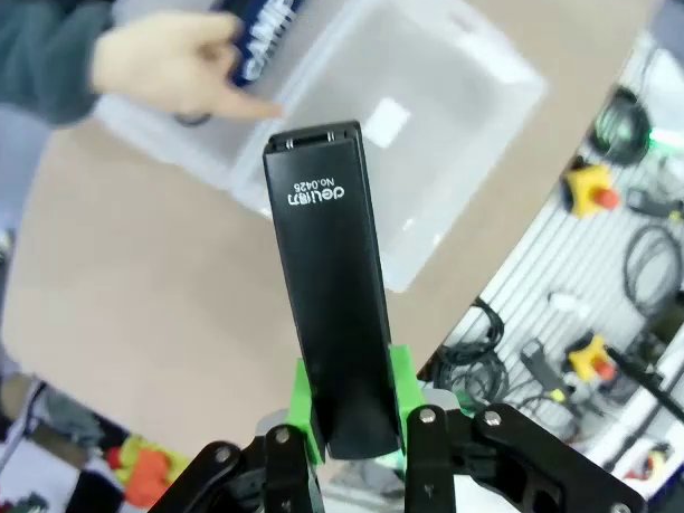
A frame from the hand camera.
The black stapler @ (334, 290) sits one hundred sixteen millimetres from the camera.
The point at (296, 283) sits one hundred seventeen millimetres from the camera.
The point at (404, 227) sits four hundred eighty-seven millimetres from the camera.
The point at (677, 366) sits six hundred ninety-eight millimetres from the camera.
